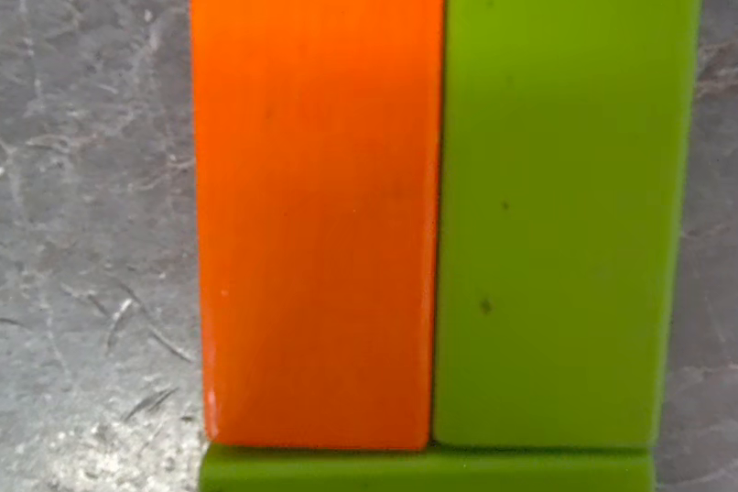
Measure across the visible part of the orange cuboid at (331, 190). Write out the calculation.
Physical size ≈ 3.0 cm
Edges: (196, 189), (438, 191)
Apparent size = √((438 - 196)² + (191 - 189)²) = 242 px
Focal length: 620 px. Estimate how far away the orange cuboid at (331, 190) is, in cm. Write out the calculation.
Depth = focal length × physical size / apparent size = 620 × 3.0 / 242 = 7.7 cm
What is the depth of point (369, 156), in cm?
7.7
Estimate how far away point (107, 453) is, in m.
0.114
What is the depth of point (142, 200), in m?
0.106
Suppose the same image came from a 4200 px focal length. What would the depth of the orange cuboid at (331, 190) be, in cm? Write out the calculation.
Depth = focal length × physical size / apparent size = 4200 × 3.0 / 242 = 52.1 cm
